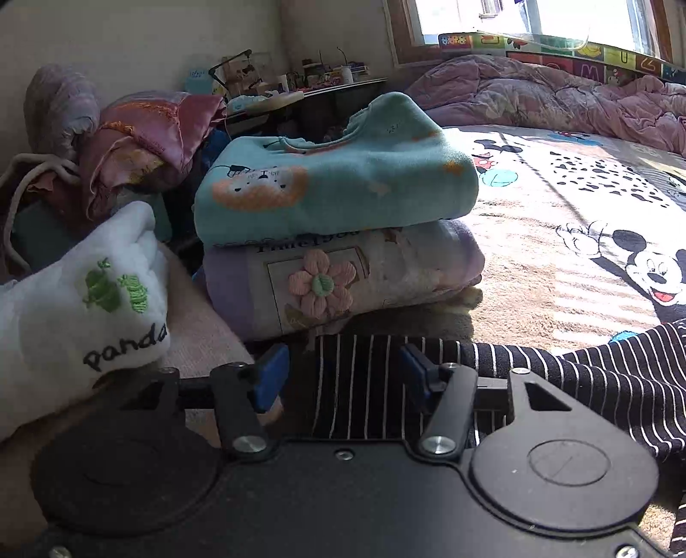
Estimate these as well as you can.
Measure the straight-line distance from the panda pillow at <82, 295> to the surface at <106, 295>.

Straight-line distance, the panda pillow at <82, 295> to the surface at <106, 295>: 0.5 inches.

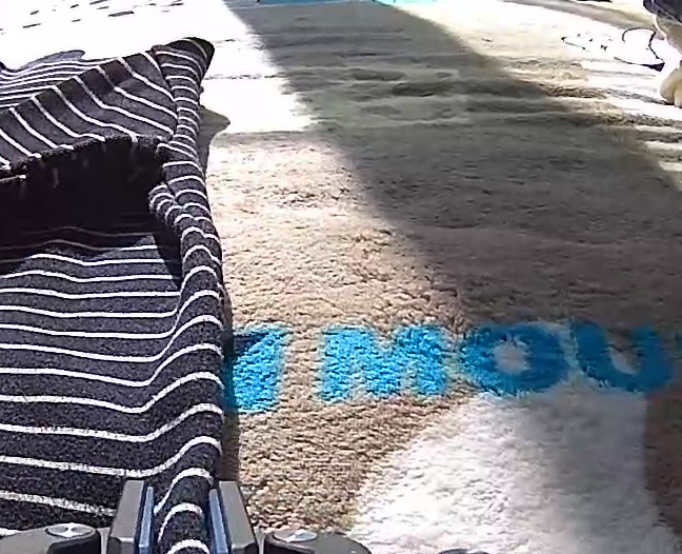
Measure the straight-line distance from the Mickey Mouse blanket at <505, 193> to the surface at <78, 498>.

Straight-line distance, the Mickey Mouse blanket at <505, 193> to the surface at <78, 498>: 8.6 inches.

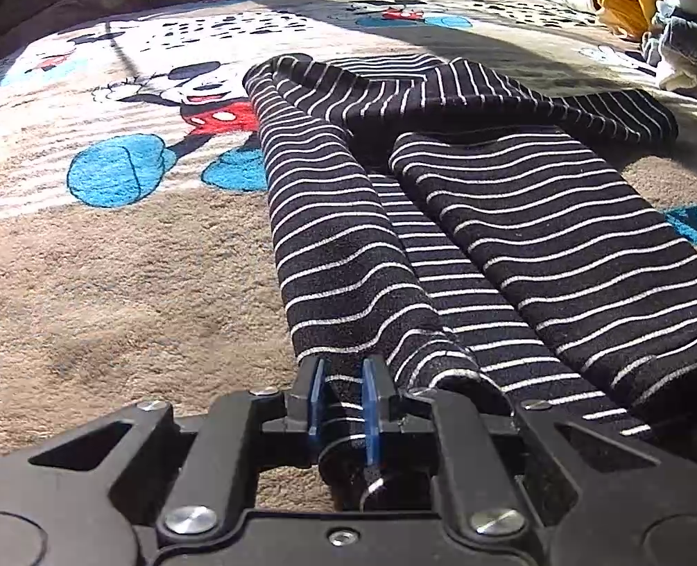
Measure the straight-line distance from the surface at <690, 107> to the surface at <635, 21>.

Straight-line distance, the surface at <690, 107> to the surface at <635, 21>: 11.3 inches.

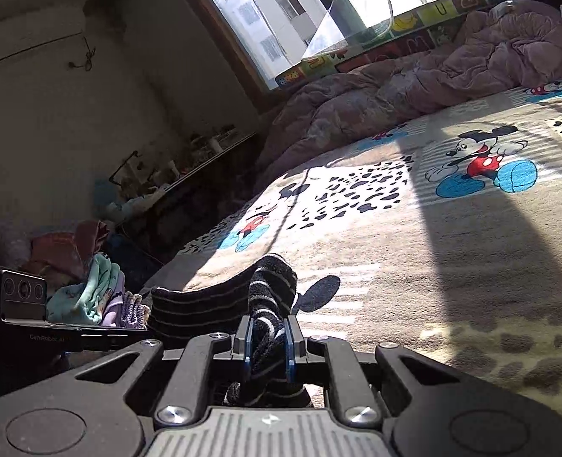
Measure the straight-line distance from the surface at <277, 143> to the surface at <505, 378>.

Straight-line distance, the surface at <277, 143> to the surface at <505, 378>: 61.8 inches.

